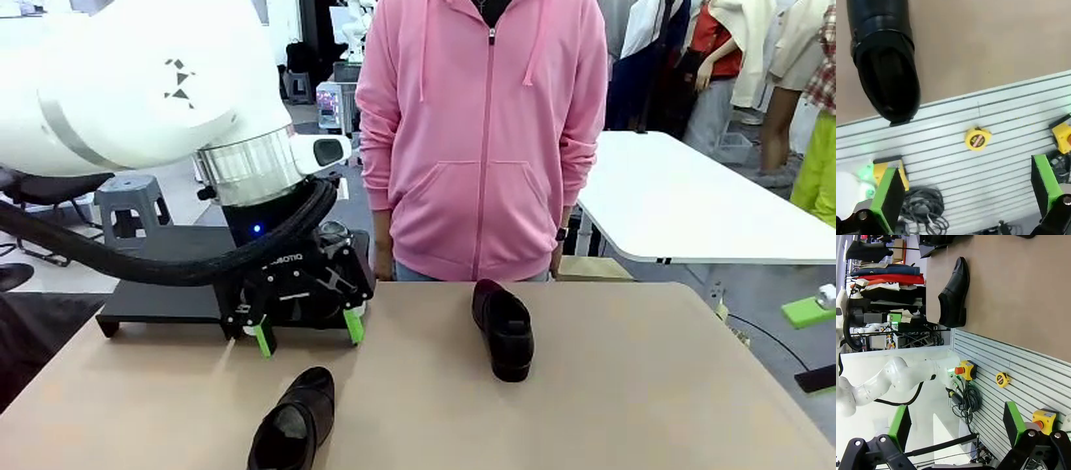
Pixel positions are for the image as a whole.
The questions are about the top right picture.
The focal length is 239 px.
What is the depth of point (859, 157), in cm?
56.6
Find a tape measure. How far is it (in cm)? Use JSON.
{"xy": [977, 138], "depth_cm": 58.8}
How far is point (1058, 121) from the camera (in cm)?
64.4
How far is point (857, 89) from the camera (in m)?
0.355
